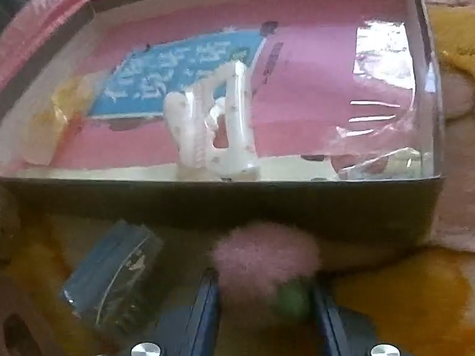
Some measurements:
toward the box at (323, 35), the camera-relative depth direction for the pink fuzzy pom-pom: farther
The answer for where the box at (323, 35) is vertically in the image relative to the pink fuzzy pom-pom is up.
Horizontal centring requires the box at (323, 35) to move toward the left.
